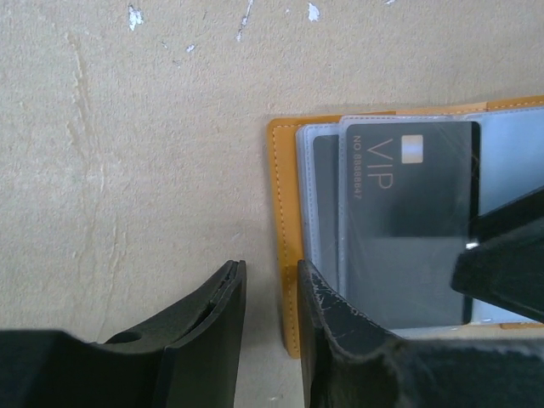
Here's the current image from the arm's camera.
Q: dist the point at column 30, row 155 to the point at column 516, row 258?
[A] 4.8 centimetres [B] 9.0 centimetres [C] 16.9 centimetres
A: C
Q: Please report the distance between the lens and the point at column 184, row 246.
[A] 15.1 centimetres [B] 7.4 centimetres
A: A
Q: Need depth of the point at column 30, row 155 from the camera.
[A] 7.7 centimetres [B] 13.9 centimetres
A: B
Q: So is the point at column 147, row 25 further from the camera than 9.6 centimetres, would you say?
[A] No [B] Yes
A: B
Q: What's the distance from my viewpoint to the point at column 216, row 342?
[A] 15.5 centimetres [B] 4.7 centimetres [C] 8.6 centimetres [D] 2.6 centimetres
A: C
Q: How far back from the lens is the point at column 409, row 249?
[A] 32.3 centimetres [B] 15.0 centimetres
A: B
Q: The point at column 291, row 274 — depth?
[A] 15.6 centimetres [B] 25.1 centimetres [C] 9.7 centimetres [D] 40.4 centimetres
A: A
